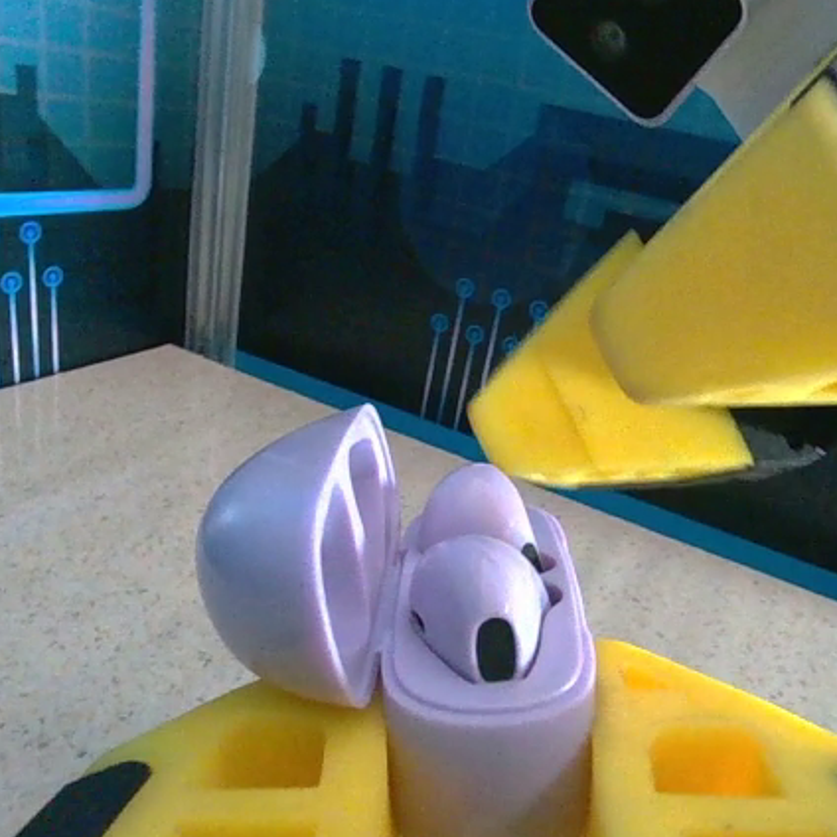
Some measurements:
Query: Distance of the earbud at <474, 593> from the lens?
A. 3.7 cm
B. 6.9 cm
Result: B
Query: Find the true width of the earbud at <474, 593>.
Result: 1.3 cm
